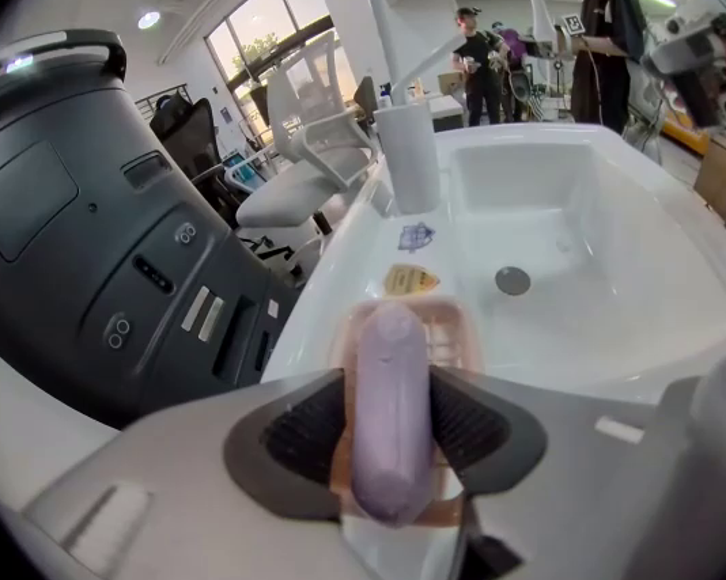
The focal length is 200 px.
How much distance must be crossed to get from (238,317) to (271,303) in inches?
3.94

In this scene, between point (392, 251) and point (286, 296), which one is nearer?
point (392, 251)

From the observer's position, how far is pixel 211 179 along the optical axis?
0.685 metres

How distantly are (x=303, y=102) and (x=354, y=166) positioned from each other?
0.333 meters

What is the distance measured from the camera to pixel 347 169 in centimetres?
61.9

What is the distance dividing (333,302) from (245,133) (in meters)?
6.477

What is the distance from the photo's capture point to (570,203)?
25.0 centimetres

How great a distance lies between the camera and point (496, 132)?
0.268 m

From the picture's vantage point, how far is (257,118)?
149.26 inches

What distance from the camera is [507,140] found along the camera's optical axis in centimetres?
25.3

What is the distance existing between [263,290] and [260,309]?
2.26 inches

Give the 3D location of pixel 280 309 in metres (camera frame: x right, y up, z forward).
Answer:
(-0.231, -0.056, 0.563)

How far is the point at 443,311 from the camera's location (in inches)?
5.08

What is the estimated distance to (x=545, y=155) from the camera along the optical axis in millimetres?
229

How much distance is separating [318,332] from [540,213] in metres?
0.442

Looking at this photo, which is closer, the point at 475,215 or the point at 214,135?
the point at 475,215

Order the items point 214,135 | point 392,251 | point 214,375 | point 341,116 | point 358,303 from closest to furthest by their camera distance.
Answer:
point 358,303 → point 392,251 → point 214,375 → point 341,116 → point 214,135

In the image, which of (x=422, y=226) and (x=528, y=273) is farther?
(x=528, y=273)

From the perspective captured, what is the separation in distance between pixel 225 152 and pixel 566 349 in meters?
6.697

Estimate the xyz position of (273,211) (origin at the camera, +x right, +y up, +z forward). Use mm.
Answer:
(-264, 224, 550)

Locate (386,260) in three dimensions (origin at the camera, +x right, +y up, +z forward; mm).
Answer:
(22, 27, 183)

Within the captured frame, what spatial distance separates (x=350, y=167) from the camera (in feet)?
2.071

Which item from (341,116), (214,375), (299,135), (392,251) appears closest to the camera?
(392,251)
